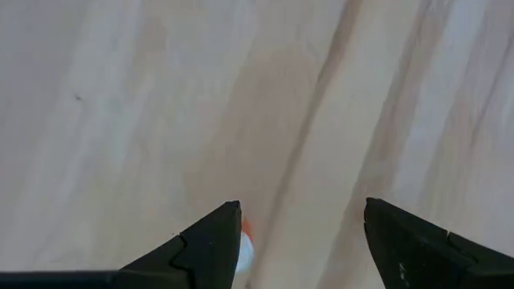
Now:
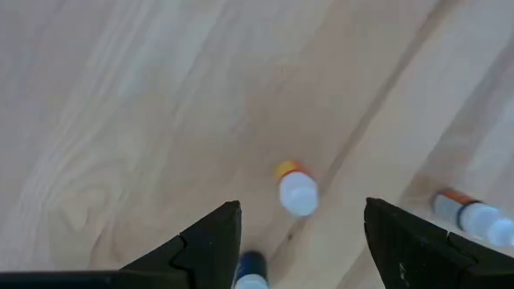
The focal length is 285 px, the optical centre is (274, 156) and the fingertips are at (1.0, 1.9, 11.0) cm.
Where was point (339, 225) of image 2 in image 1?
[292, 268]
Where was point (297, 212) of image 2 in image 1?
[246, 267]
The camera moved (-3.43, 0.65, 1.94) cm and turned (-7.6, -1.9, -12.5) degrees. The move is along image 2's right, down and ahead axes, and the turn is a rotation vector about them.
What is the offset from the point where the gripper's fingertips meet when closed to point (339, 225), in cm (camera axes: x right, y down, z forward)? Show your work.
Match in image 1: (292, 268)
Lens distortion: small
With the camera's turn undone = (292, 268) rotated by (7.6, 1.9, 12.5) degrees = (281, 229)
Disparity in x = 281 - 339 = -58 px
Pixels from centre = 281 - 274 = 7 px
Depth = (focal length · move right - pixels from centre · move ahead) / disparity = (285 · (-3.43) - 7 · 1.94) / (-58) = (-977.55 - 13.58) / (-58) = -991.13 / (-58) = 17.1 cm
Right of the camera = (x - centre x) · depth / focal length = (339 - 274) · 17.1 / 285 = 3.9 cm
Down from the camera = (y - centre y) · depth / focal length = (225 - 156) · 17.1 / 285 = 4.1 cm
From the fingertips = (right, down, depth) - fingertips = (3.9, 4.1, 17.1) - (1.0, 1.9, 11.0) = (2.9, 2.2, 6.1) cm
If I closed now, would that point be between the fingertips? no
